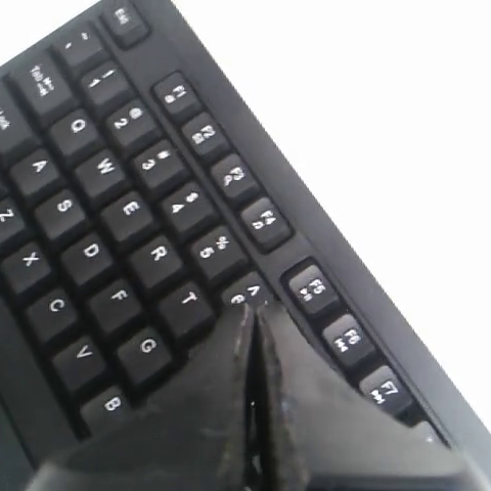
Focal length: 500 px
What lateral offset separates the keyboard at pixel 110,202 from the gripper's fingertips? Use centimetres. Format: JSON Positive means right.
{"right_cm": -4.9}
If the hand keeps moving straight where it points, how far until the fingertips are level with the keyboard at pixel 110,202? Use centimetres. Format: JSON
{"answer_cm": 6.9}
